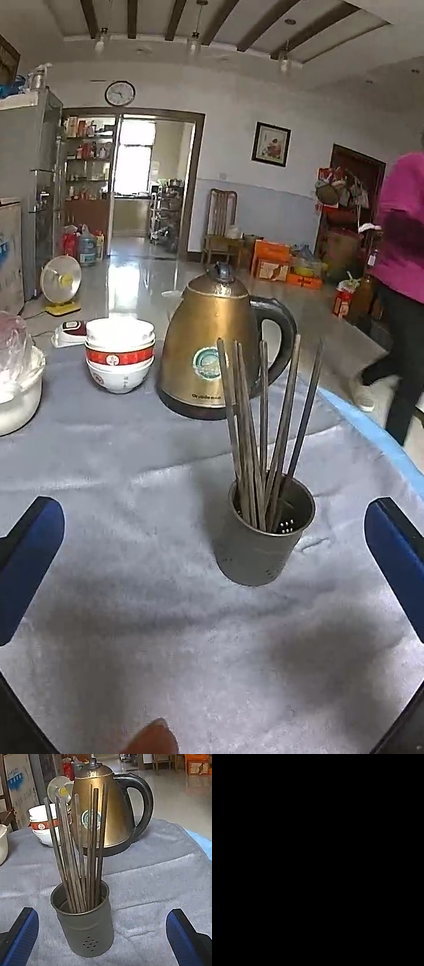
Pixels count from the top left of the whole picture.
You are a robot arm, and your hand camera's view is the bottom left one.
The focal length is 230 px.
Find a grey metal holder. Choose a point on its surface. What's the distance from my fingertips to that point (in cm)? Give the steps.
Where the fingertips would meet: pixel (101, 913), depth ≈ 12.9 cm
Grey metal holder: pixel (82, 923), depth ≈ 28.2 cm
Forward = object depth - fingertip depth = 28.2 - 12.9 = 15.3 cm
Right of the fingertips ≈ -2.3 cm
Down from the fingertips ≈ 5.7 cm
Straight-line distance = √(forward² + right² + down²) = √(15.3² + (-2.3)² + 5.7²) = 16.5 cm
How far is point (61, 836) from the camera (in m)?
0.339
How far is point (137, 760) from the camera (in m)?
4.408
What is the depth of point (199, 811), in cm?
228.6
